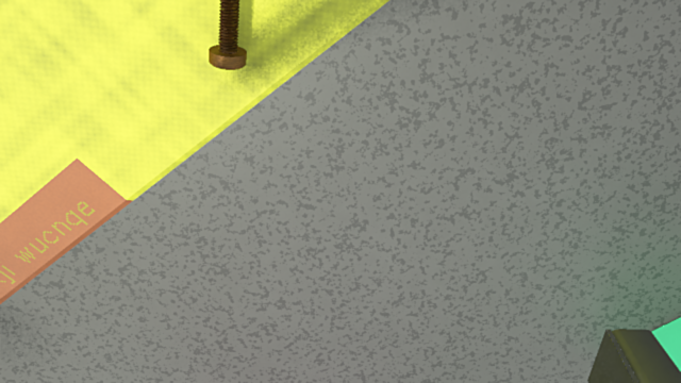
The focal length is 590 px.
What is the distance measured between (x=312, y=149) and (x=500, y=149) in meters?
0.320

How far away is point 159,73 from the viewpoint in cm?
15.7

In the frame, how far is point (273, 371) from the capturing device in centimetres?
127.8

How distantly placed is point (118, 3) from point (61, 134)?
42mm

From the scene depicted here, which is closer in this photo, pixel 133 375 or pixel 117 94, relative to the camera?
pixel 117 94

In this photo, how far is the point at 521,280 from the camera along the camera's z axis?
3.812 feet

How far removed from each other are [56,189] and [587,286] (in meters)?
1.169

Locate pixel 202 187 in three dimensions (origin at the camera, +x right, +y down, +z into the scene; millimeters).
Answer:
(-240, -6, 1031)

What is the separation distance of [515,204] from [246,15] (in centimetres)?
98.2

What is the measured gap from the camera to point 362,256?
1.121m

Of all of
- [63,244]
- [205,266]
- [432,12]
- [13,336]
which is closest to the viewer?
[63,244]

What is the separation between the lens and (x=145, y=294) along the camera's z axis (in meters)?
1.154

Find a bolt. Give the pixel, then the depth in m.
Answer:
(228, 39), 0.146 m

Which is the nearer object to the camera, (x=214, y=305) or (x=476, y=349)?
(x=214, y=305)

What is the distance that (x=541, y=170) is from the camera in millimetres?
1032

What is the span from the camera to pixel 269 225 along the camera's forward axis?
107.6 cm

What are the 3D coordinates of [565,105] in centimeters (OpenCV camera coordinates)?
(36.8, -14.0, 96.9)

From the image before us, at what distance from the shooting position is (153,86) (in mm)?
159
